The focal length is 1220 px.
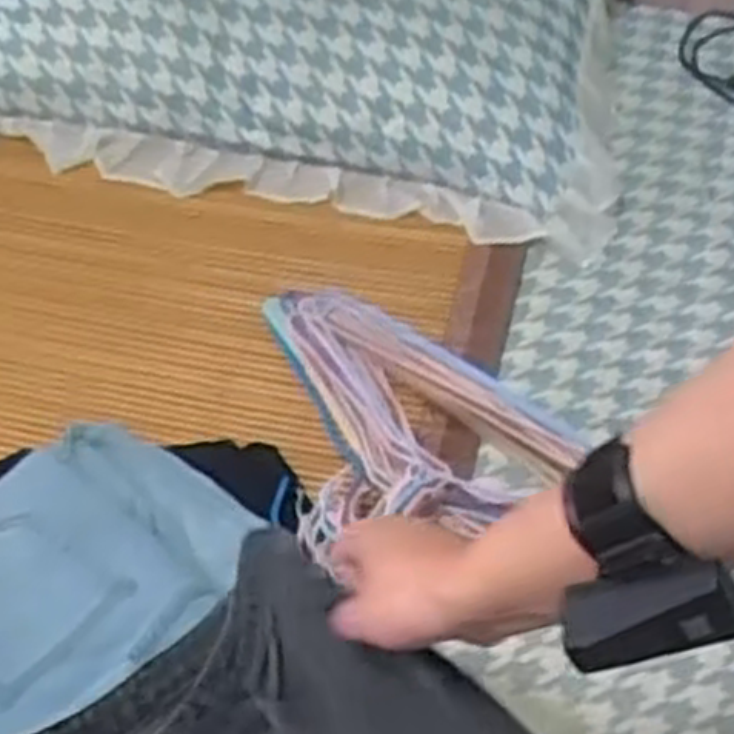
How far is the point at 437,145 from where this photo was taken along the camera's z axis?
1215 mm

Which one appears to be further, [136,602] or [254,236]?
[254,236]

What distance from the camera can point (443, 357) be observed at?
42.00 inches

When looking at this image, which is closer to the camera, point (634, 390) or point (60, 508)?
point (60, 508)

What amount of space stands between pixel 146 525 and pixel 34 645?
0.124 meters

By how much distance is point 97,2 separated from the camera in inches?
49.68

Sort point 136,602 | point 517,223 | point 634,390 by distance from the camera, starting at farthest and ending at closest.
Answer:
point 517,223 > point 634,390 > point 136,602

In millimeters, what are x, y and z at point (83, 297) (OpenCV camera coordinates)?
(-268, -66, 1146)

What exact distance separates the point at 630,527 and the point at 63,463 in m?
0.533

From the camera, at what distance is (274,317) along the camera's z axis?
1.092 m

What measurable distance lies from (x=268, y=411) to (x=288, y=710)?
1.145 ft

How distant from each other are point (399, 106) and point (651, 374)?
0.362 metres

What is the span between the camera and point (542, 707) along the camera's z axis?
869mm

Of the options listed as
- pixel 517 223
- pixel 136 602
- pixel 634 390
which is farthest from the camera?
pixel 517 223

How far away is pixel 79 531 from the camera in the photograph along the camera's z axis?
0.890m

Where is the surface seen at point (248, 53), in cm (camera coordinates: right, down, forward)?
(-12.0, -31.8, 124.3)

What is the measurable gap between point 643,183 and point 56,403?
0.622 meters

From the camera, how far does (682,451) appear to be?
491 millimetres

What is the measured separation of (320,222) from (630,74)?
0.396 m

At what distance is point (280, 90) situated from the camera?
1.241 m

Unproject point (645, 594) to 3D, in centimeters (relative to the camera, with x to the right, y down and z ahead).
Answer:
(11.1, 9.1, 49.3)

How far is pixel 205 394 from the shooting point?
3.524 ft
